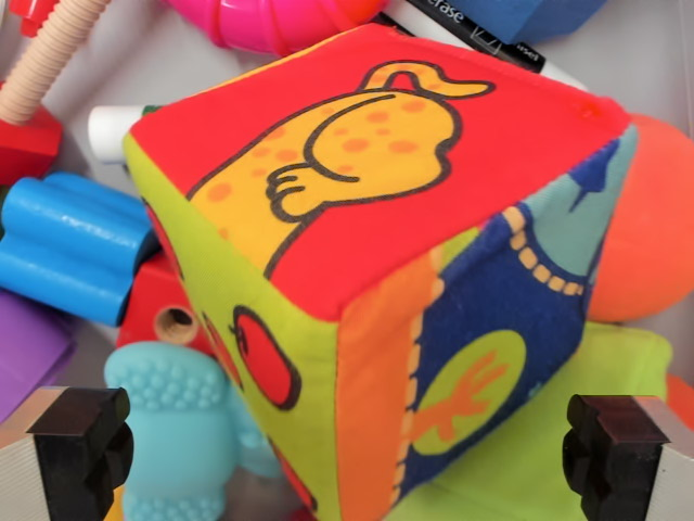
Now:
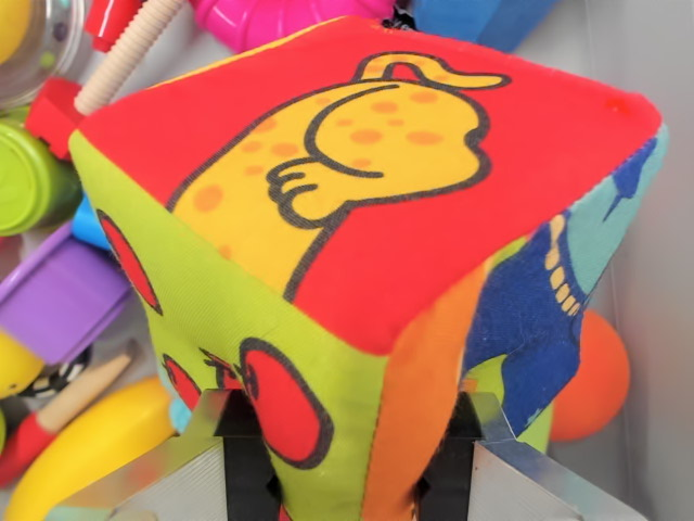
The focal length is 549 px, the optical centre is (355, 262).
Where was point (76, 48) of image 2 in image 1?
[1, 33]
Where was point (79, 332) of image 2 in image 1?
[5, 410]
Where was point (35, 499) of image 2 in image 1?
out of view
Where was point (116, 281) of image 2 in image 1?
[56, 338]
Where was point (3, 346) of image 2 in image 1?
out of view
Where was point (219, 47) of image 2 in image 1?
[188, 29]
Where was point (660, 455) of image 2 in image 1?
out of view
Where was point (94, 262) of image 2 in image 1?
[26, 314]
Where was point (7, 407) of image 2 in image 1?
out of view
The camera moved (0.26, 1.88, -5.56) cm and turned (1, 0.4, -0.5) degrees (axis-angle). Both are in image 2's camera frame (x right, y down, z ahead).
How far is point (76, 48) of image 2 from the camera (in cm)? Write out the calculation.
Same point in image 1: (1, 33)
Lens distortion: small
Corrected for the turn = (1, 33) rotated by (-1, -0.4, 0.5) degrees = (0, 40)
Shift in x = 0 − 76 = -76 px
Pixels from centre = 0 − 355 = -355 px
Depth = (focal length × move right − pixels from centre × move ahead) / shift = (549 × 0.26 − (-355) × (-5.56)) / (-76) = (142.74 − 1973.8) / (-76) = -1831.06 / (-76) = 24.1 cm
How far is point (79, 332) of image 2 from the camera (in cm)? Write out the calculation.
Same point in image 1: (5, 410)
Lens distortion: small
Corrected for the turn = (5, 410) rotated by (-1, -0.4, 0.5) degrees = (-3, 418)
Shift in y = 418 − 332 = 86 px
Pixels from centre = 418 − 262 = 156 px
Depth = (focal length × move down − pixels from centre × move ahead) / shift = (549 × 1.88 − 156 × (-5.56)) / 86 = (1032.12 − (-867.36)) / 86 = 1899.48 / 86 = 22.1 cm
